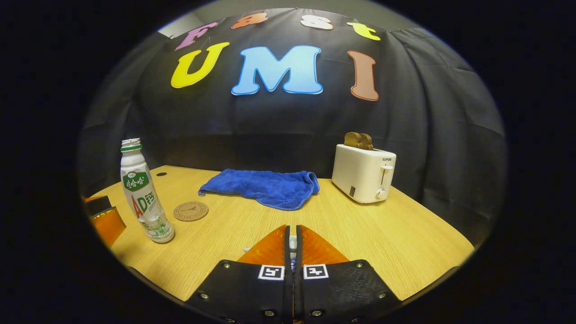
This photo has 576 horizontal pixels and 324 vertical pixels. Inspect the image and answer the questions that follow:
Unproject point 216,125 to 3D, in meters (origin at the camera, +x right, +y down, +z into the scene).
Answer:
(-0.304, -0.194, 0.530)

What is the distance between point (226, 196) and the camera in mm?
384

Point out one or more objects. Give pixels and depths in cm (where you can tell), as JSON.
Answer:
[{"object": "blue towel", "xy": [263, 186], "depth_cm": 40.7}, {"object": "bottle", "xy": [140, 191]}, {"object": "round cork coaster", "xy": [191, 210], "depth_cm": 27.7}, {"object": "white toaster", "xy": [363, 173], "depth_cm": 33.1}]

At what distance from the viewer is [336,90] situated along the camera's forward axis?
0.50 metres

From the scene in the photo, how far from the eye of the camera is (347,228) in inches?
9.78

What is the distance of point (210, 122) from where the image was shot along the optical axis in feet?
1.72

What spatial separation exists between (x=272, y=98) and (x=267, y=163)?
29.8 cm

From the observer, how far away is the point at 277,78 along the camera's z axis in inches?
18.79

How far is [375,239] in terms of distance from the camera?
0.20m

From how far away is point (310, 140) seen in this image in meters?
0.56

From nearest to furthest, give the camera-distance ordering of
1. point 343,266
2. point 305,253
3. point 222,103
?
point 343,266 → point 305,253 → point 222,103

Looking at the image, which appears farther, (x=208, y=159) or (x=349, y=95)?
(x=208, y=159)

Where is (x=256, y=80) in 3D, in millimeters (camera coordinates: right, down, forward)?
(-127, -397, 477)

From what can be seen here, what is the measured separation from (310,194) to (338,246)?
198mm

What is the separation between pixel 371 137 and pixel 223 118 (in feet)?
2.17

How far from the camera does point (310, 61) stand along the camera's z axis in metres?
0.46

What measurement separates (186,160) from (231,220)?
1.673 ft

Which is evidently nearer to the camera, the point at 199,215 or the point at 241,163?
the point at 199,215
